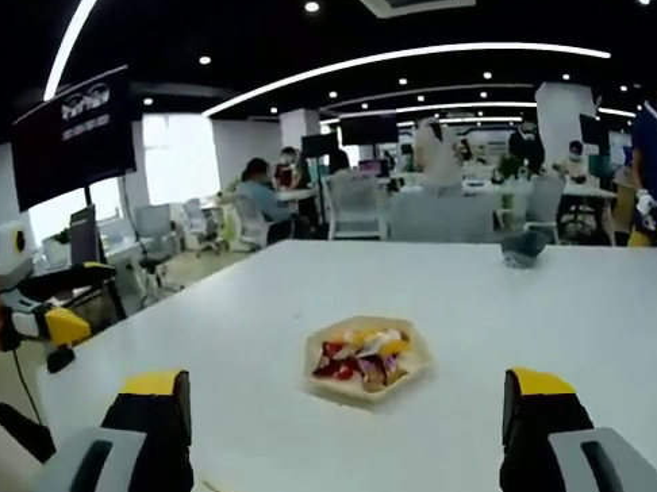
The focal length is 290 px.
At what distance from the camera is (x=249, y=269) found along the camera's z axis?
1.006m

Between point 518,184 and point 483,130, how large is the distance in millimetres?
3471

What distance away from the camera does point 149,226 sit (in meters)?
2.661

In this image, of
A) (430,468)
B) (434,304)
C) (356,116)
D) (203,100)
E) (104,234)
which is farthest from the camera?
(203,100)

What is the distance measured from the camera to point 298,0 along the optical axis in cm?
203.2

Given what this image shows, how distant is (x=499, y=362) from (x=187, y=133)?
5984 millimetres

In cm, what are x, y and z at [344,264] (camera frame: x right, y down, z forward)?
(5.1, 6.0, 93.6)

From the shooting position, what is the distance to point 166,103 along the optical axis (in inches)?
165.55

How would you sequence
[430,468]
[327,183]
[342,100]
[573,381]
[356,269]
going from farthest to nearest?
[342,100], [327,183], [356,269], [573,381], [430,468]

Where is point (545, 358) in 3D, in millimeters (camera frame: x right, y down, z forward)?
(351, 189, 342)

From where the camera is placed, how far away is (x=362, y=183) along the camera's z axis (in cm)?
209.0

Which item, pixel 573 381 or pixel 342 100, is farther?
pixel 342 100

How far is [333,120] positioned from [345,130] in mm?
3547

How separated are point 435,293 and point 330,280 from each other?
307mm

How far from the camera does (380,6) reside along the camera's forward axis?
71.19 inches

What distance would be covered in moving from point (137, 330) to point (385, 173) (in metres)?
2.801

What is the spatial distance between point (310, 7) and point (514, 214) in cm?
262.8

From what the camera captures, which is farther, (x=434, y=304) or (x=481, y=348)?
(x=434, y=304)

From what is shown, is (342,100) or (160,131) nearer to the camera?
(160,131)

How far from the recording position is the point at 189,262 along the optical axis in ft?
13.140

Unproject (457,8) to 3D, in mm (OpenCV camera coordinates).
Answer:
(1341, -2570, 2045)

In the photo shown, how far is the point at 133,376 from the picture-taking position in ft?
1.408

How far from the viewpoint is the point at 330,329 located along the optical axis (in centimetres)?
51.3
